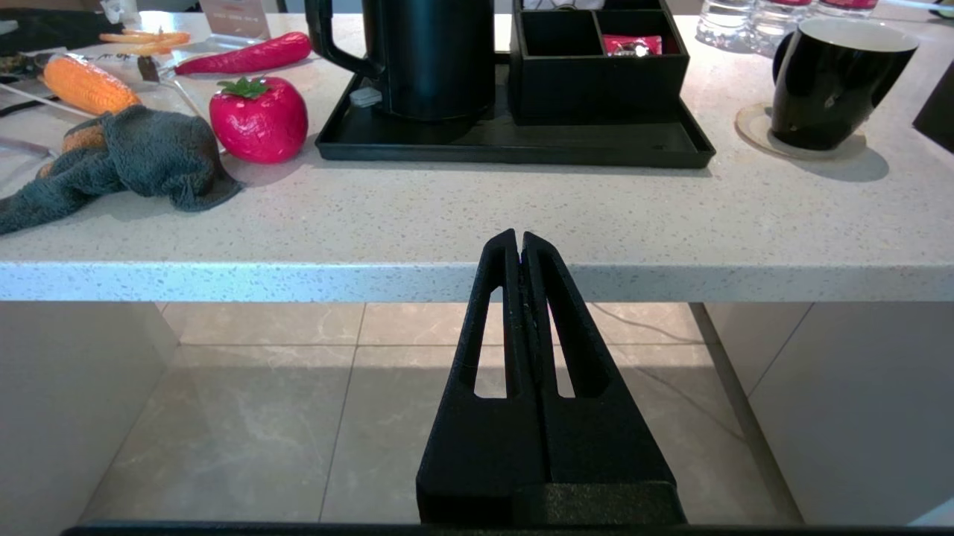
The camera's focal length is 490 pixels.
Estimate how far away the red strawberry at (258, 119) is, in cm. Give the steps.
Physical size ≈ 7.0 cm
Endpoints: (258, 78), (258, 162)
Apparent size = 162 - 78 = 84 px
Distance = focal length × physical size / apparent size = 490 × 7.0 / 84 = 40.8 cm
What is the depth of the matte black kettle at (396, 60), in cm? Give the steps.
Physical size ≈ 16.6 cm
Endpoints: (329, 60), (493, 60)
Apparent size = 493 - 329 = 164 px
Distance = focal length × physical size / apparent size = 490 × 16.6 / 164 = 49.6 cm
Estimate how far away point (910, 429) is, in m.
0.744
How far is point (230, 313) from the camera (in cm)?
153.3
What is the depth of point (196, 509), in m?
1.130
